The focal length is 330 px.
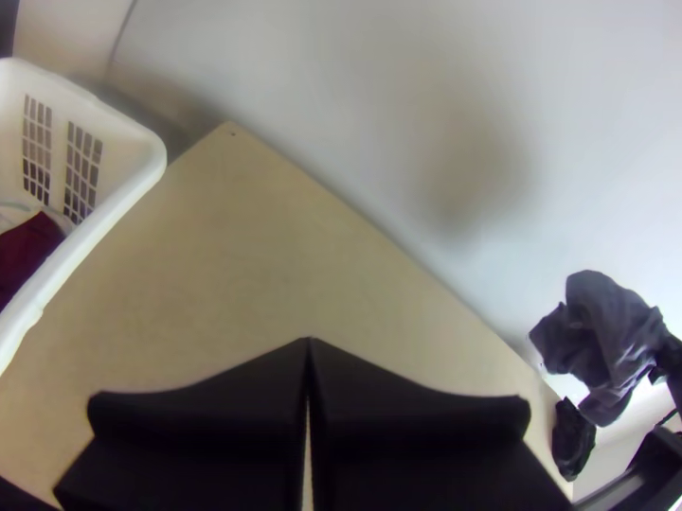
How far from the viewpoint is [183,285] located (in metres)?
0.27

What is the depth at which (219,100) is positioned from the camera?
1.757 ft

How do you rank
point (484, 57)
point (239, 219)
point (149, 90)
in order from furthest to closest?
point (149, 90) > point (484, 57) > point (239, 219)

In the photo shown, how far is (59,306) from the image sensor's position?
0.18m

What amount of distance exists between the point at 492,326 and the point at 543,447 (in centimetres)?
35.3

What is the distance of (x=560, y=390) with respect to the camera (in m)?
0.95

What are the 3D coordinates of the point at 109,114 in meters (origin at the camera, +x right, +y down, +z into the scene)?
(-0.266, -0.170, 0.285)

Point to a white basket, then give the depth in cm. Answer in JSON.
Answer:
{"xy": [88, 237], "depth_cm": 21.0}

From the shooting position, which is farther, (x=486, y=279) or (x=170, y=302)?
(x=486, y=279)

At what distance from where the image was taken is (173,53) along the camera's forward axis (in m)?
0.48

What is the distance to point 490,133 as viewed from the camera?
48.5 centimetres

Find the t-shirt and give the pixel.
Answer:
[600,335]

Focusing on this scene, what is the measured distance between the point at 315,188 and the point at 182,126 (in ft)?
1.15

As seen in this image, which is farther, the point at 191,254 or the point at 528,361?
the point at 528,361

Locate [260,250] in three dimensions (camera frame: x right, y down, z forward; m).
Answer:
(-0.089, -0.006, 0.354)

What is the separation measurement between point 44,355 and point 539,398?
911 mm

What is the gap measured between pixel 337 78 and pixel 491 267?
0.49 m

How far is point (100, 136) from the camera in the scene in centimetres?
29.8

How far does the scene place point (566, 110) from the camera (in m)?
0.41
